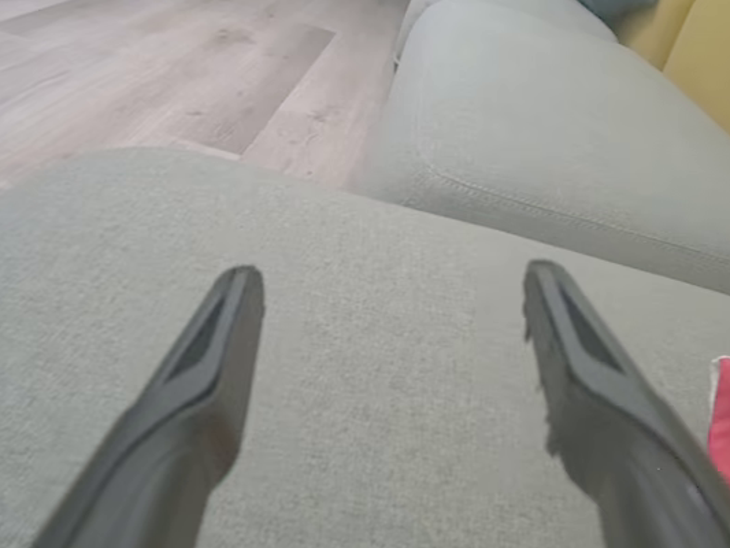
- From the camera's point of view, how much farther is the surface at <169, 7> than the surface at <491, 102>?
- 51.3 inches
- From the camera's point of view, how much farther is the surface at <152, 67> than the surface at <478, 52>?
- 24.1 inches
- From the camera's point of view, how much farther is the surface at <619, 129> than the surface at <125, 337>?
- 20.2 inches
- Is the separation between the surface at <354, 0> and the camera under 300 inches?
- yes
